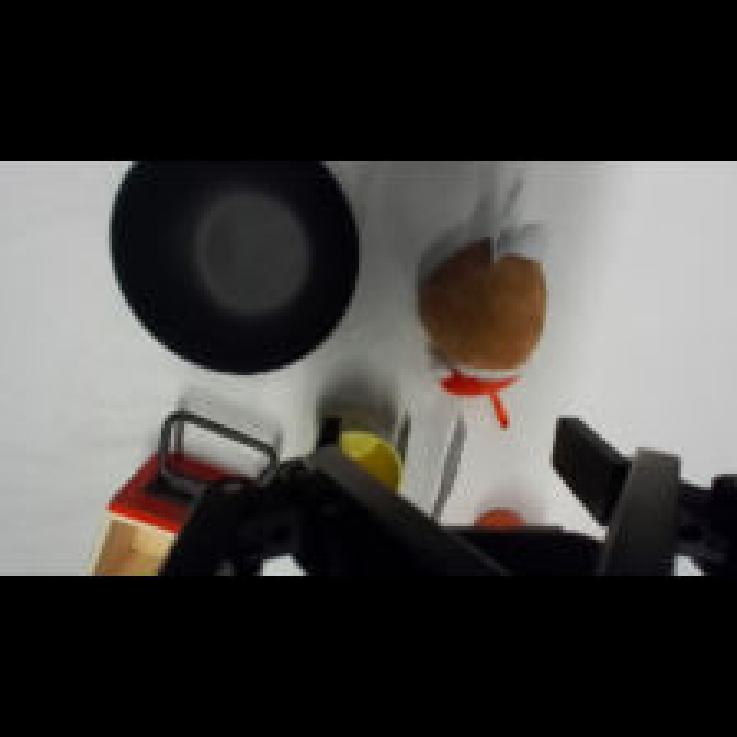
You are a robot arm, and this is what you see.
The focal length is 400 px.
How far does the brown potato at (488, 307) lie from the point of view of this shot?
Roughly 281 mm.
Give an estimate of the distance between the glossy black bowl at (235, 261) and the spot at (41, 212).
Roughly 158 mm.
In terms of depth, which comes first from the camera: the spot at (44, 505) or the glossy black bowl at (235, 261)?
The glossy black bowl at (235, 261) is nearer the lens.
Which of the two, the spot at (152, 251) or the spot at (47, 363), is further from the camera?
I'd go with the spot at (47, 363).
